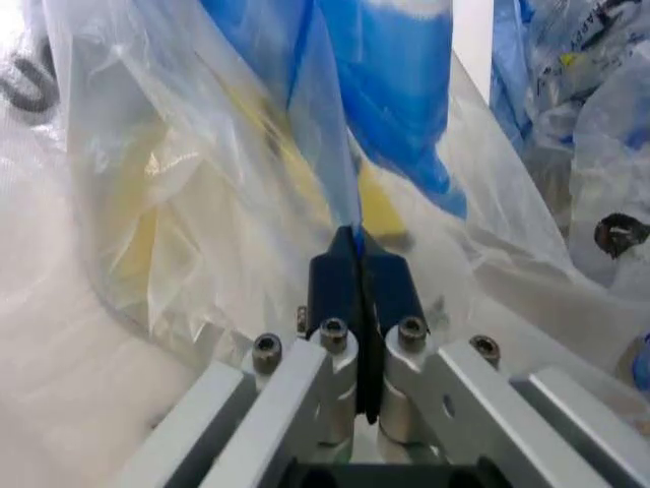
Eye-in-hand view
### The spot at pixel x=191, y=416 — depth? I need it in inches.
2.6 inches

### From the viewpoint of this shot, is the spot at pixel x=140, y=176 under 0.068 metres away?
no

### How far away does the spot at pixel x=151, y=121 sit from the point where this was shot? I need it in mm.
163 millimetres

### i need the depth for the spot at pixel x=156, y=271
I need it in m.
0.182 metres

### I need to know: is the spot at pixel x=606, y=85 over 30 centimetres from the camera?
yes

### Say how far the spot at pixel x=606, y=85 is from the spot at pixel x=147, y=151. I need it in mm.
623 millimetres

